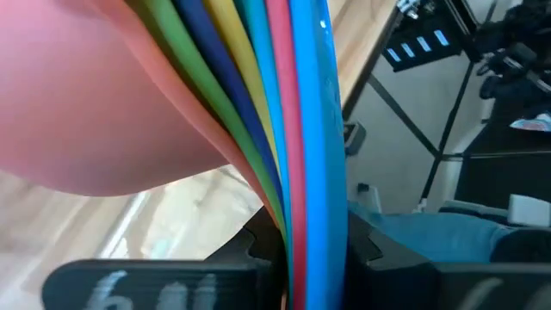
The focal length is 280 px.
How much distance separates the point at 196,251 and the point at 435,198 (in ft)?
7.22

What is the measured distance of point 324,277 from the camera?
0.209 feet

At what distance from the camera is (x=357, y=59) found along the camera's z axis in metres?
0.49

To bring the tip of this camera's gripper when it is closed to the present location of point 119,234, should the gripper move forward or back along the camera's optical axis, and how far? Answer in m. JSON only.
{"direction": "forward", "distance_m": 0.195}

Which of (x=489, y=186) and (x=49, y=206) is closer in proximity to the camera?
(x=49, y=206)

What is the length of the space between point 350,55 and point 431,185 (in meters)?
1.95

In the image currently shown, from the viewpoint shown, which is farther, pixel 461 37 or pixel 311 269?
pixel 461 37

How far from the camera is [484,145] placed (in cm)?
227.9

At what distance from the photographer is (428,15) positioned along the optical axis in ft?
2.07

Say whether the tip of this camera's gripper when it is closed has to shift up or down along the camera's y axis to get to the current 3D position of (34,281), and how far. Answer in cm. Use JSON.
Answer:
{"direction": "down", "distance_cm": 10.1}

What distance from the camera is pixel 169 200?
0.33 metres

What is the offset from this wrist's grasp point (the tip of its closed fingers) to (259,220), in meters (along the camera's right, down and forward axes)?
(-0.015, -0.001, -0.030)

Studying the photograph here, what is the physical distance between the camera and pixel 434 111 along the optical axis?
2136 mm

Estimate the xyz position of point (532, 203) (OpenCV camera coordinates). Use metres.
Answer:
(0.928, 0.169, 1.002)

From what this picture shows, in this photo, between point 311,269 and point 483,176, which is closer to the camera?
point 311,269

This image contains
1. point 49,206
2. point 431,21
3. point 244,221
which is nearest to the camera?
point 49,206

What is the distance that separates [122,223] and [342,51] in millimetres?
415

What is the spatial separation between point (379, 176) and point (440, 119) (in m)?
0.83

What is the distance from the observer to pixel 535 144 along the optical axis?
1993 mm

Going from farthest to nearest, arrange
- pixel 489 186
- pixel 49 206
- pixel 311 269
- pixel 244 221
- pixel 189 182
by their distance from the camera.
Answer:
pixel 489 186
pixel 244 221
pixel 189 182
pixel 49 206
pixel 311 269

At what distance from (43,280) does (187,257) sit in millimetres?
138

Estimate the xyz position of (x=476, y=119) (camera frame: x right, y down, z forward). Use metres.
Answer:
(1.780, -0.338, 2.464)

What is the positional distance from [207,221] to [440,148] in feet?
7.47

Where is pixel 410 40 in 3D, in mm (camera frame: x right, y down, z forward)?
(338, -296, 704)

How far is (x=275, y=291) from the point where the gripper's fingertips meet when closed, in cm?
4.9

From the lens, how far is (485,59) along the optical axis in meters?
0.66

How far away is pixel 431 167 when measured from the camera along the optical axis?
2107 mm
